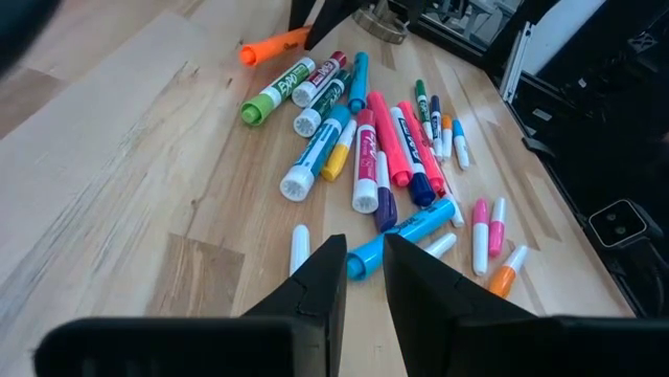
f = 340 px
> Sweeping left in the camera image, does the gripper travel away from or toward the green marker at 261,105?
toward
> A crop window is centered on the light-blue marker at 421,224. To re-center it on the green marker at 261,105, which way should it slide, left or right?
left
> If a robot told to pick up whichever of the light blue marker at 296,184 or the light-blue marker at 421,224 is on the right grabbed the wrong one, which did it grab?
the light blue marker
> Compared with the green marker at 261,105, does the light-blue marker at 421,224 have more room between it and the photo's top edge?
yes
